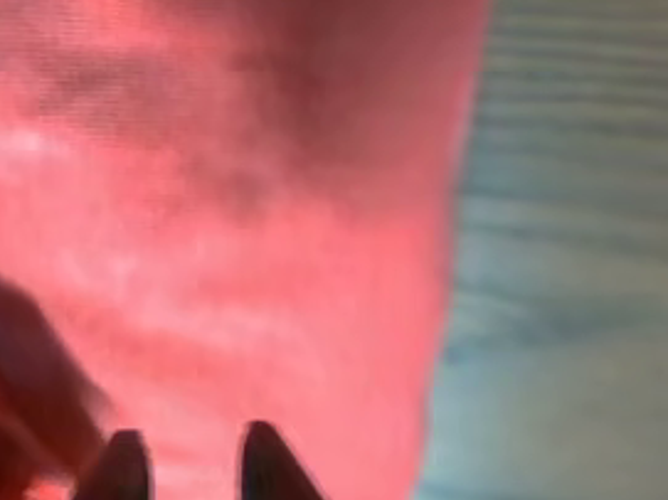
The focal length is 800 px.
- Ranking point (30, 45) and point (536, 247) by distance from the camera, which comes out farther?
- Point (536, 247)
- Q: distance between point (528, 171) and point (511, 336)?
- 41 mm
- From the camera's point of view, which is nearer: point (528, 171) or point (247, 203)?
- Point (247, 203)
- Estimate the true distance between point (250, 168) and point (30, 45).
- 42 mm
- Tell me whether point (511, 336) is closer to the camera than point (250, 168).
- No
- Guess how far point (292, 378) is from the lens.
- 159 mm
